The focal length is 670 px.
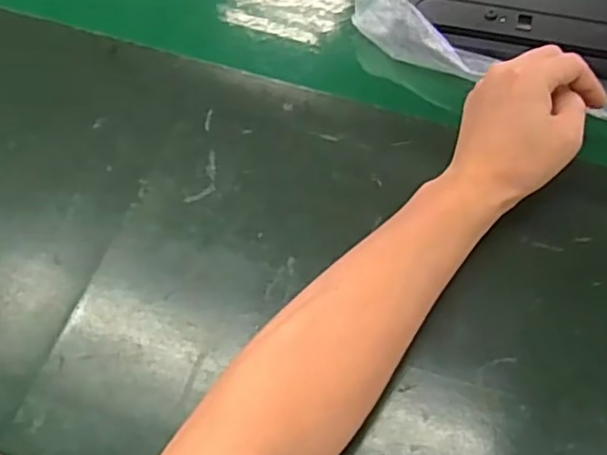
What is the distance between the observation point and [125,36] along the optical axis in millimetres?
617

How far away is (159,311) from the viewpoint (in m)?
0.495

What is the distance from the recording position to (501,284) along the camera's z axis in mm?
471

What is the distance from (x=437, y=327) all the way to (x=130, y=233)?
0.240 metres

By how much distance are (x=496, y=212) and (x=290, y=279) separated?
15.5 centimetres

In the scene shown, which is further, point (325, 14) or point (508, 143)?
point (325, 14)

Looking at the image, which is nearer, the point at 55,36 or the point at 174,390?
the point at 174,390

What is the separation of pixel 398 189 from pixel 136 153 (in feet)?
0.685

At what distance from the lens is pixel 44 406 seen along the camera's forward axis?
0.472 metres

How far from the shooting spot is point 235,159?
0.545 metres

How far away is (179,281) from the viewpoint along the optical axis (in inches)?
19.78

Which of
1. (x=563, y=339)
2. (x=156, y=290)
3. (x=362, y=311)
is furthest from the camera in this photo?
(x=156, y=290)

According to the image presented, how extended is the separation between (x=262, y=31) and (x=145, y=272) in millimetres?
255

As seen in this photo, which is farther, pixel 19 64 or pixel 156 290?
pixel 19 64

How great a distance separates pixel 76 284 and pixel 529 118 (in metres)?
0.344

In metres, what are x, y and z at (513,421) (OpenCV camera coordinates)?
(0.139, 0.128, 0.430)

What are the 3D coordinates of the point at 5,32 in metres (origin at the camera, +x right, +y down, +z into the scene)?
(-0.255, -0.170, 0.620)

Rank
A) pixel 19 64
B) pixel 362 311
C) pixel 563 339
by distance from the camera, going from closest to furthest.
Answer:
pixel 362 311 < pixel 563 339 < pixel 19 64

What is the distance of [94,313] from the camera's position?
0.499 metres

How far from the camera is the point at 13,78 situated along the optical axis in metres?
0.593

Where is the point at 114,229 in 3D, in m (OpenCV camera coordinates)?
(-0.141, 0.001, 0.530)

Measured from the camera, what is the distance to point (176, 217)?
0.527 meters

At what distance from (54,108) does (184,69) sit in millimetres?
108
